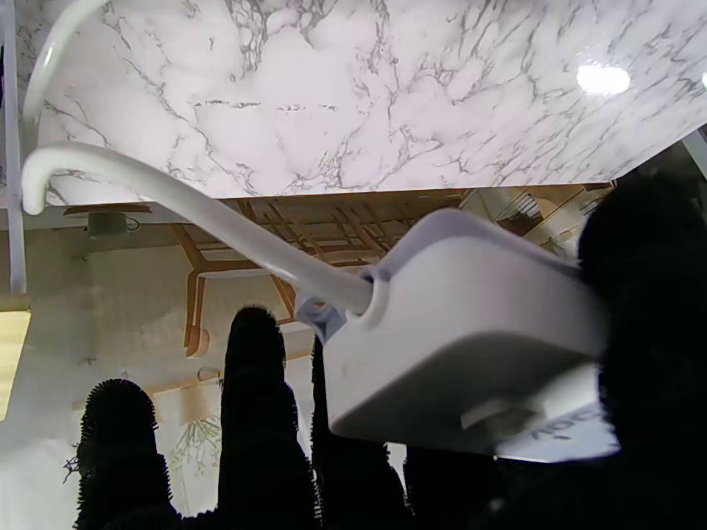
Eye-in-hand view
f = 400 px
the surface at x=106, y=116 depth from viewpoint: 30 cm.
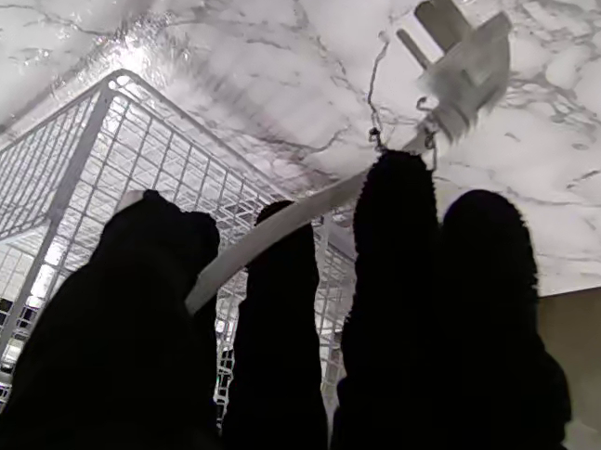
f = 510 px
the surface at x=47, y=161 depth from viewpoint: 24 cm.
